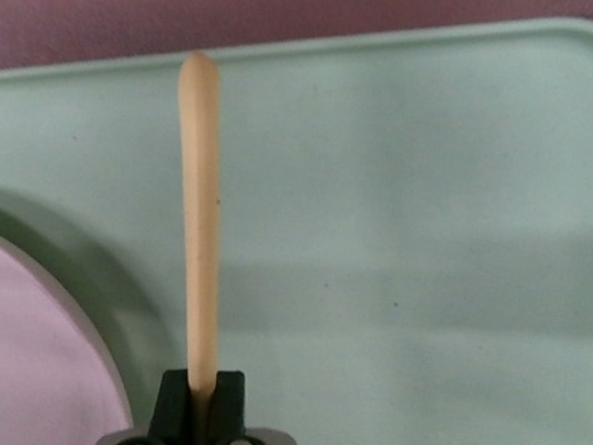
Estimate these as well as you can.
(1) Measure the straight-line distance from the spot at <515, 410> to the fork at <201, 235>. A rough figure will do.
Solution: Around 15 cm
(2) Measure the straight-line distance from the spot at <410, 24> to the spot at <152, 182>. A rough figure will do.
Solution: Around 11 cm
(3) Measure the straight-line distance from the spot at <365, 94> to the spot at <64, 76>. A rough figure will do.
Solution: Around 11 cm
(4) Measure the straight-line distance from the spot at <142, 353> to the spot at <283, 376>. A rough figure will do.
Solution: Around 6 cm
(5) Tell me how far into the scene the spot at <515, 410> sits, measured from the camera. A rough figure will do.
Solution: Around 22 cm
